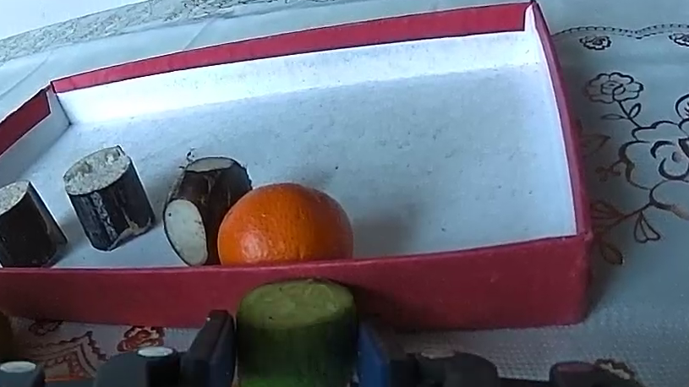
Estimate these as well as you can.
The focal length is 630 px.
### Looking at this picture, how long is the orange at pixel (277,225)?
It's about 4.1 centimeters long.

